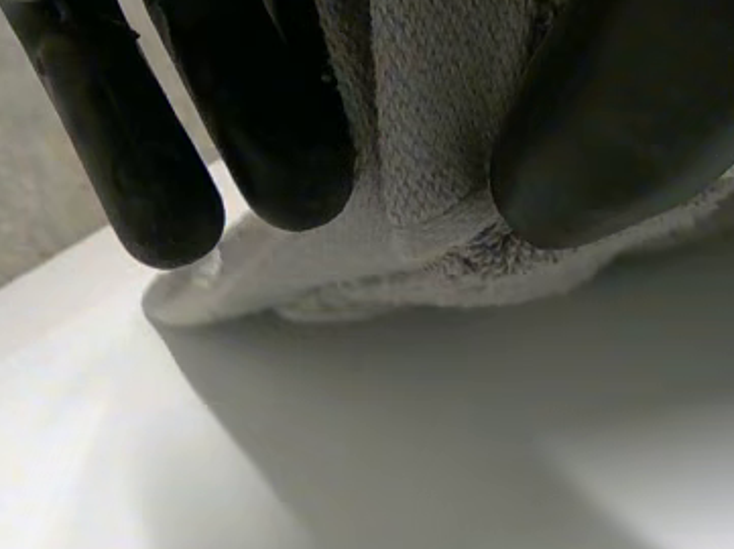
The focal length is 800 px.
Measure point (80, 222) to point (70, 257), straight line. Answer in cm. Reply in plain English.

Between point (80, 222) and point (70, 257), the distance is 3.3 cm.

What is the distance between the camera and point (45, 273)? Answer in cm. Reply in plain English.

The picture puts point (45, 273) at a depth of 56.1 cm.

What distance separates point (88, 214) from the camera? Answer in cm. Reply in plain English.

Point (88, 214) has a depth from the camera of 59.0 cm.

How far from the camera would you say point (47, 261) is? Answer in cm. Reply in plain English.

The camera is separated from point (47, 261) by 58.5 cm.

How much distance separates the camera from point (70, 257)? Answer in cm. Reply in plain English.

The depth of point (70, 257) is 56.7 cm.

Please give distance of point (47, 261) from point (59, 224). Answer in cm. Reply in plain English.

As the crow flies, point (47, 261) to point (59, 224) is 2.8 cm.

